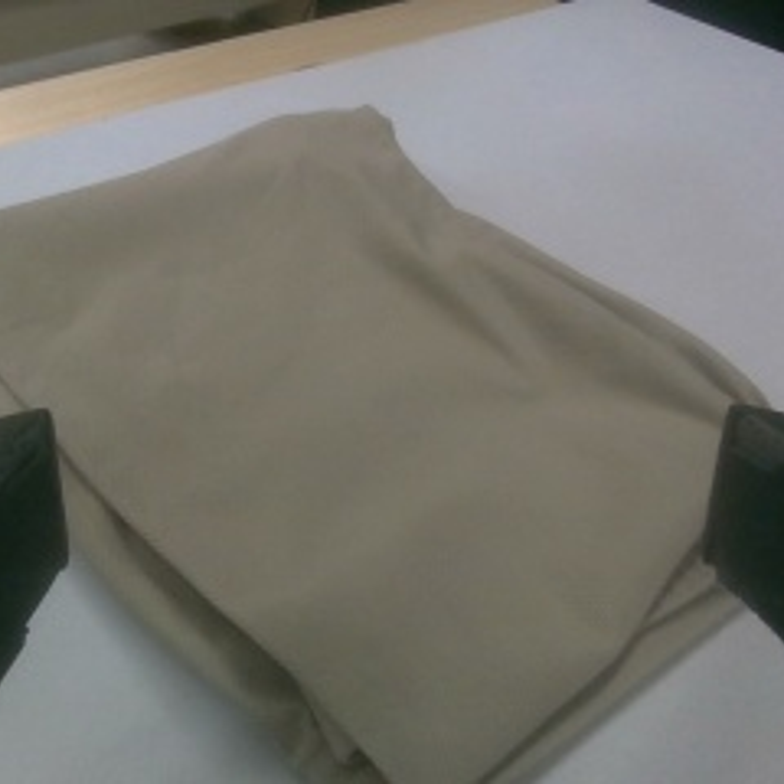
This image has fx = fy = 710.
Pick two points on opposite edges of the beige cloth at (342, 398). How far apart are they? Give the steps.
True size ≈ 22.9 cm
Opposite edges: (119, 179), (635, 685)
Size in the image = sqrt((635 - 119)^2 + (685 - 179)^2) = 723 px
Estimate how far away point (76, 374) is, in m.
0.212
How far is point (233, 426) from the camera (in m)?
0.199
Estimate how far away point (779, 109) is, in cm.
39.1
